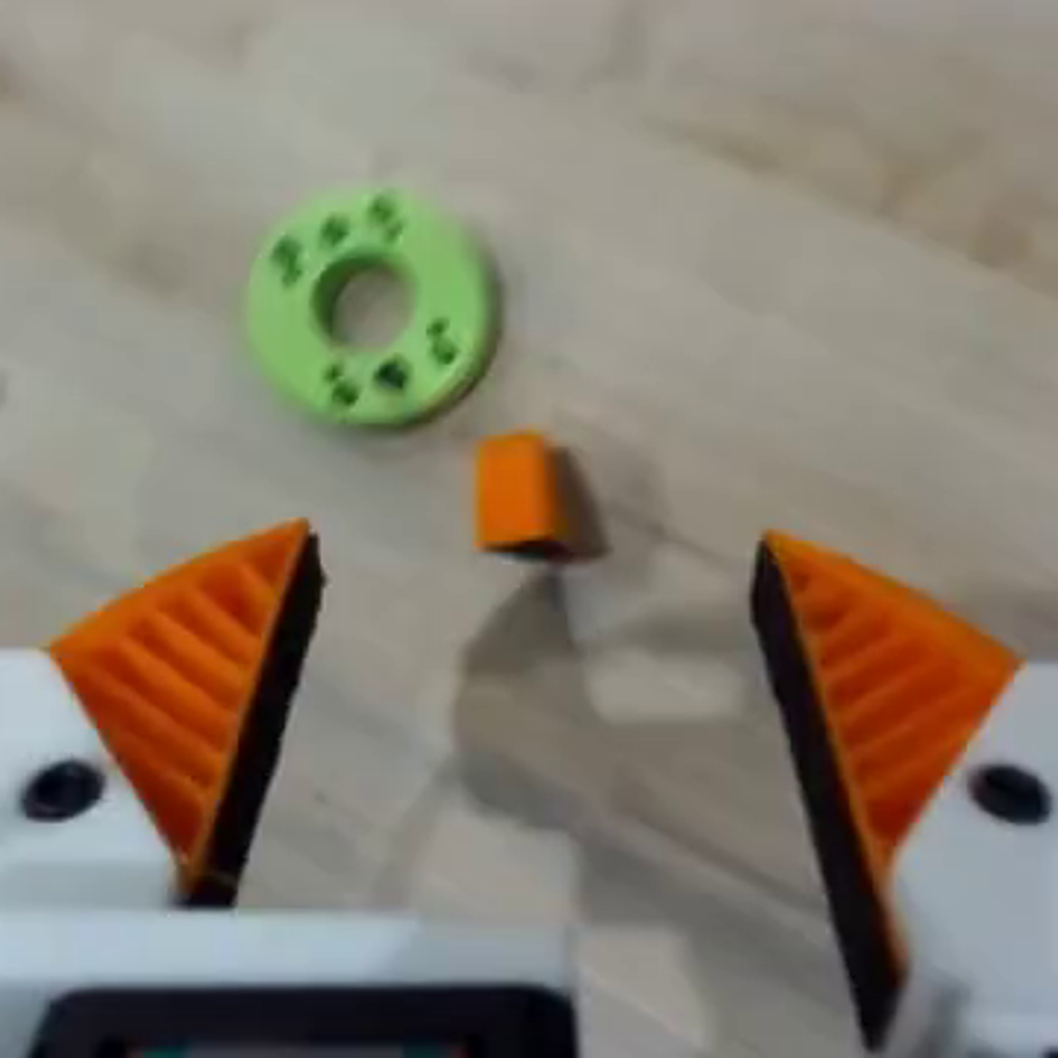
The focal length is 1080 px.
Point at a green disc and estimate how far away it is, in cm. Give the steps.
Pixel: (351, 233)
Edges: (248, 307), (492, 307)
Apparent size = 492 - 248 = 244 px
True size ≈ 8.8 cm
Distance = focal length · true size / apparent size = 1080 · 8.8 / 244 = 39.0 cm
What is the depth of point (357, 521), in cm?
39.2
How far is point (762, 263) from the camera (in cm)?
38.1
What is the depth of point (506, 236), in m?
0.39
